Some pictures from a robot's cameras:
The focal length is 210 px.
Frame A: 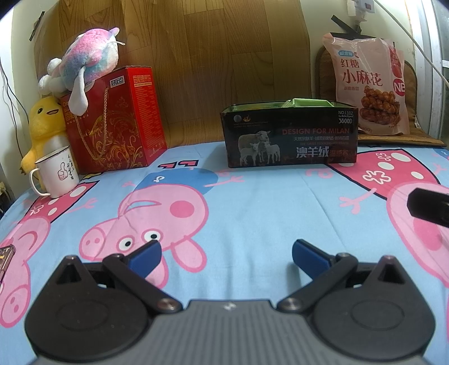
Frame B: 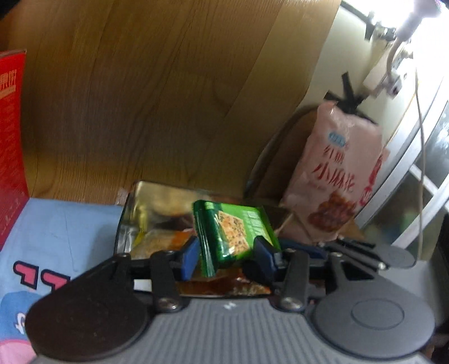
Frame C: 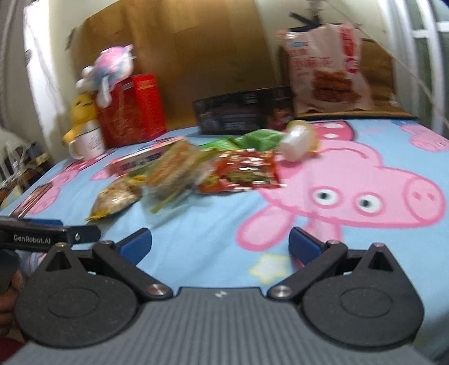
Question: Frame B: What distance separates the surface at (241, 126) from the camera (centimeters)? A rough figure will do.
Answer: 28 centimetres.

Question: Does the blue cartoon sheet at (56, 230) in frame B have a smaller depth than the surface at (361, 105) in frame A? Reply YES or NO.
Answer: YES.

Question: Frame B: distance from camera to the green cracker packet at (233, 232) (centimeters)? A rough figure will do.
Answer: 15 centimetres.

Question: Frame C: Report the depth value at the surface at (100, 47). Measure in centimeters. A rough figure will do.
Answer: 55 centimetres.

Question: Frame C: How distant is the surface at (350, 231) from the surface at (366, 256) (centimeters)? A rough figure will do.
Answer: 8 centimetres.

